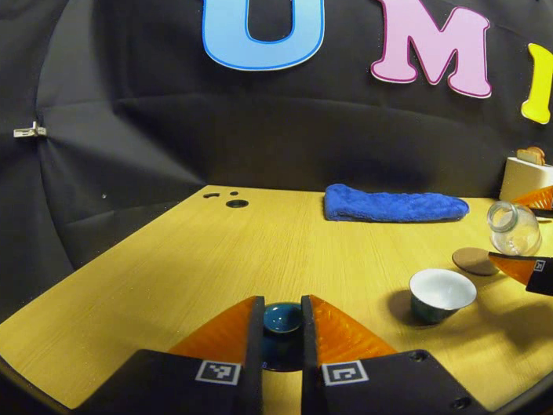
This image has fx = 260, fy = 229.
Please determine how far apart the point at (291, 286) and the point at (452, 74) are. Report lengths in centimetres. Round it. Leave out the unit. Answer: 66
Determine whether the point at (444, 187) is positioned farther from the camera than the point at (452, 74). Answer: yes
What's the z-distance of the point at (93, 150) from the camera? Report lengths in centimetres. Round it. Leave out the unit. Answer: 55
Depth comparison between the point at (472, 239) and the point at (241, 350): which is farther? Answer: point at (472, 239)
Say the depth of the point at (291, 286). Report lengths in centimetres. Round it. Leave out the unit. Answer: 31
Distance of the point at (247, 8) from the lens? Report lengths in centimetres. Round it. Leave out the unit. Answer: 40
